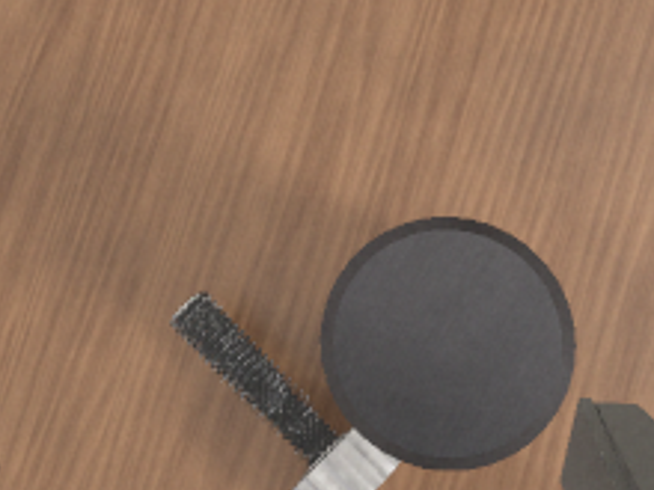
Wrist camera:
Q: Along the viewing direction, how far away is the can at (447, 343)?
1) 13.6 in
2) 3.1 in
3) 5.1 in
4) 8.3 in
A: 4) 8.3 in
Q: How far is point (337, 185) from me, looking through this camera?
1) 13.5 in
2) 5.8 in
3) 8.8 in
4) 20.6 in
A: 1) 13.5 in
Q: depth of the bolt at (292, 417)
1) 49.5 in
2) 5.9 in
3) 12.0 in
4) 24.4 in
A: 3) 12.0 in
Q: From the camera's point of view, which is nearer: point (491, 170) or point (536, 316)?
1) point (491, 170)
2) point (536, 316)
A: 2) point (536, 316)
Q: For this image, determine the depth of point (7, 224).
1) 14.1 in
2) 21.8 in
A: 1) 14.1 in
Q: Find the distance between the can at (447, 343) and the bolt at (292, 417).
1) 4.3 in
2) 9.4 in
3) 6.4 in
4) 2.9 in
A: 1) 4.3 in
